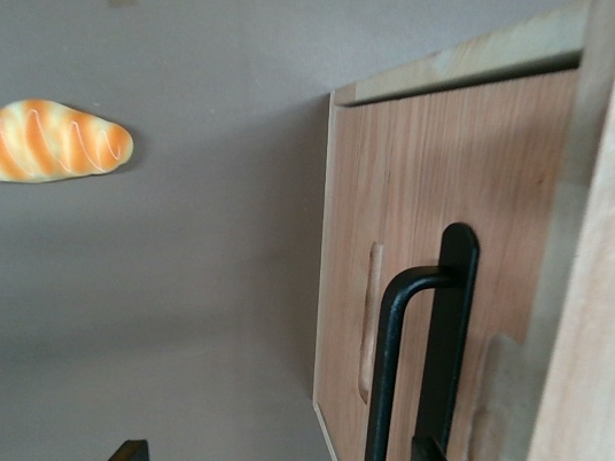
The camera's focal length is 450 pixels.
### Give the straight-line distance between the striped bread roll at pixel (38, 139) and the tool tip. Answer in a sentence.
The gap between the jaw tips and the striped bread roll at pixel (38, 139) is about 0.32 meters.

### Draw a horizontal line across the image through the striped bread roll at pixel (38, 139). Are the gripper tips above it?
No.

